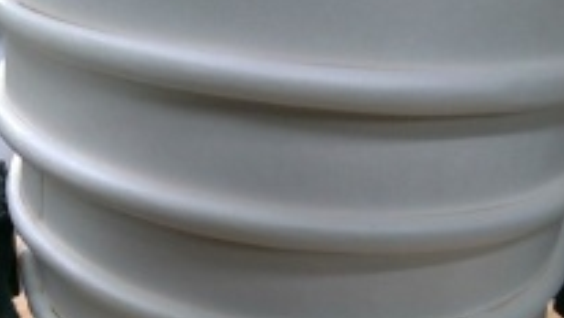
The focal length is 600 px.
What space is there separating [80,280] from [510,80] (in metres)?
0.043

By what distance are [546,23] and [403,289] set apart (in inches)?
1.00

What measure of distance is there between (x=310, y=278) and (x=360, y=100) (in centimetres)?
1.7

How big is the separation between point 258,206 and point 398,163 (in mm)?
12

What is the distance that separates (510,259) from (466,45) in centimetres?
2.4

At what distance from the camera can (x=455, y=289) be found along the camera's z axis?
58 mm

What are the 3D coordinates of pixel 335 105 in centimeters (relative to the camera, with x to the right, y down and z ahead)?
(0.4, -0.4, 4.5)

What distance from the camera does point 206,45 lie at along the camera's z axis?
47mm

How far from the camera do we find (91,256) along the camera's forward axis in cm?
5.9

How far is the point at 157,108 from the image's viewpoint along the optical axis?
0.161ft

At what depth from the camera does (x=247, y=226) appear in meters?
0.049

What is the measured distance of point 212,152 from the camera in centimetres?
4.9

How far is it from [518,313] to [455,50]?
31 millimetres

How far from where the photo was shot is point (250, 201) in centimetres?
5.0

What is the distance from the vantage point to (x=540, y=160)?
0.185ft

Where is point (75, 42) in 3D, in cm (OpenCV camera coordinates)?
(-1.7, -1.0, 4.9)

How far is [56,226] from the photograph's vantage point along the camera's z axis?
6.1cm

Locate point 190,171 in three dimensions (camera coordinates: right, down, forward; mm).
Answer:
(-8, 1, 50)
